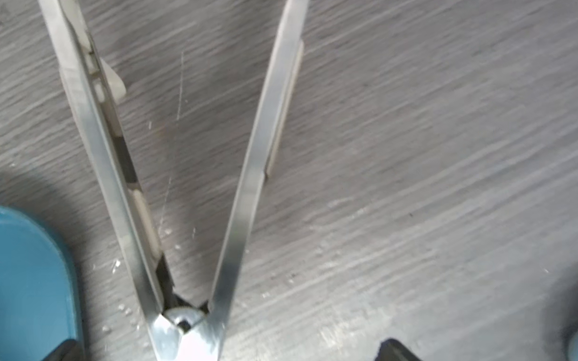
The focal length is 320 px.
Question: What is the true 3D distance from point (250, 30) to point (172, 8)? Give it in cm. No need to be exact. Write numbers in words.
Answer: four centimetres

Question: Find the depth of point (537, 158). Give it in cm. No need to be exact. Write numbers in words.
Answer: sixteen centimetres

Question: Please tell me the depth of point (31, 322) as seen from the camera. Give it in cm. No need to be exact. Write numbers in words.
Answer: twelve centimetres

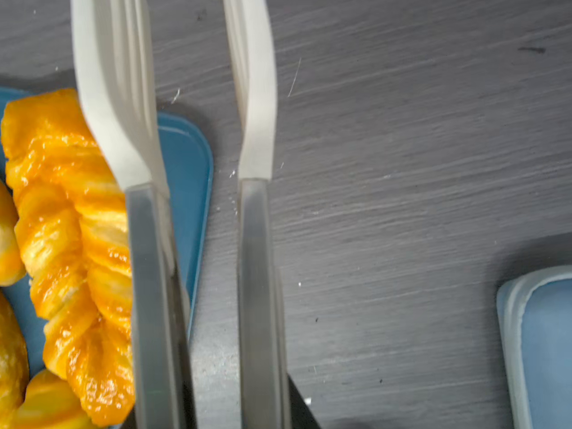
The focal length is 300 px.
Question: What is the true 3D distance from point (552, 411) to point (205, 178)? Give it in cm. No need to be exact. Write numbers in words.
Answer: twenty-six centimetres

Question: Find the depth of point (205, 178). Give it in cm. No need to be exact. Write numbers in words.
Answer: twenty-two centimetres

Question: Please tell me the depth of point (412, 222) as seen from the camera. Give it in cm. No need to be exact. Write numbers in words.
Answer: twenty-five centimetres

